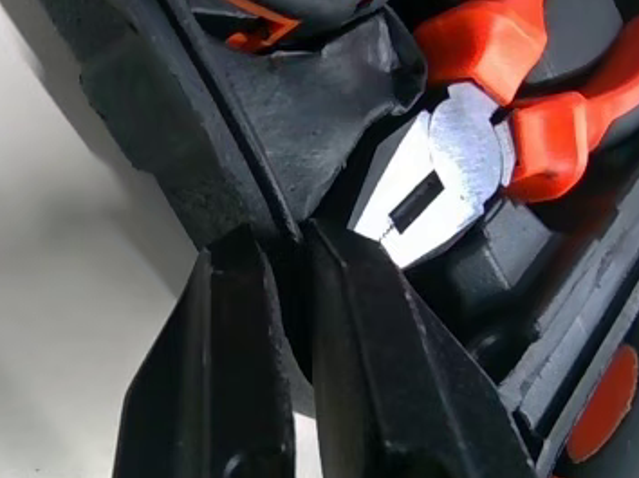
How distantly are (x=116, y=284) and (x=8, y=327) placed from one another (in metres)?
0.019

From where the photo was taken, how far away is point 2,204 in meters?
0.101

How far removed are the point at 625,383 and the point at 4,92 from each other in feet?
0.438

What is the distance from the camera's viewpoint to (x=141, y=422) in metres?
0.064

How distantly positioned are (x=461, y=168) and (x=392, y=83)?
0.019m

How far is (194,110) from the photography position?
0.088 meters

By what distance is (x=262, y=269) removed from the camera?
0.084 m

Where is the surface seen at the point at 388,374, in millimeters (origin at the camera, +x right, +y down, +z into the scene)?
(6, 13, 68)

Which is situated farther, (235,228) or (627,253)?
(627,253)

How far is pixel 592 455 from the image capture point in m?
0.146

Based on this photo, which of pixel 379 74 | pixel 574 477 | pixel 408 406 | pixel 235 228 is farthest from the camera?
pixel 574 477

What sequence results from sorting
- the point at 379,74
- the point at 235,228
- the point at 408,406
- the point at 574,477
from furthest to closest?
the point at 574,477
the point at 379,74
the point at 235,228
the point at 408,406

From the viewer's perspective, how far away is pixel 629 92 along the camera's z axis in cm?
15.4

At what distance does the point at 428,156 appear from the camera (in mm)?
120

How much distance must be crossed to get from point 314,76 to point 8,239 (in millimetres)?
53

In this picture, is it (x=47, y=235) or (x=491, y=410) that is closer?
(x=491, y=410)

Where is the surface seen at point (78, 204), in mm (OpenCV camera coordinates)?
(-38, -5, 110)

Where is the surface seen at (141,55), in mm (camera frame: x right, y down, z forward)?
(-23, -23, 88)

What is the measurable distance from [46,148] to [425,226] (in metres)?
0.062

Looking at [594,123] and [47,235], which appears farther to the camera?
[594,123]

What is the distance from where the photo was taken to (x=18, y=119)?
104 mm

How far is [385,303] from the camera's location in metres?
0.078
